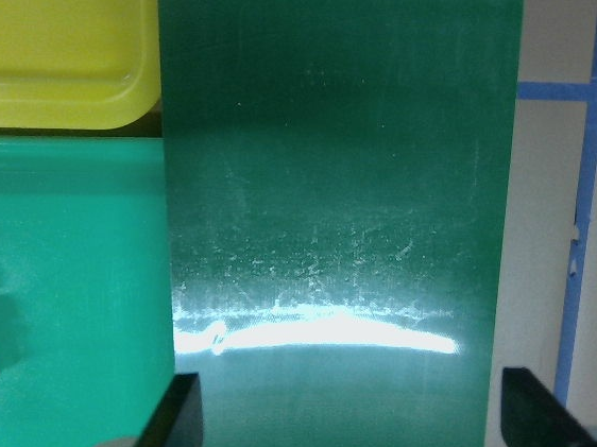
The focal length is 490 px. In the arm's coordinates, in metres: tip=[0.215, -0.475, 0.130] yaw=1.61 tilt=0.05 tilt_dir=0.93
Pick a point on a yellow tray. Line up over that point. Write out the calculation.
Yellow tray: pixel (65, 20)
Where the gripper would land: (331, 310)
Gap right in the picture ~ -0.134 m
Gap up in the picture ~ 0.143 m
Picture right, in the arm's axes = (cos(yaw), sin(yaw)) = (cos(1.61), sin(1.61)) = (-0.039, 0.999)
Picture up, in the arm's axes = (-sin(yaw), cos(yaw)) = (-0.999, -0.039)
Move = gap right * picture right + gap up * picture up = -0.134 * (-0.039, 0.999) + 0.143 * (-0.999, -0.039) = (-0.138, -0.139) m
New position = tip + move = (0.215, -0.475) + (-0.138, -0.139) = (0.077, -0.614) m
Length of the move = sqrt((-0.138)**2 + (-0.139)**2) = 0.196 m
Lined up before moving (within 0.02 m)? 0.196 >= 0.02, so no
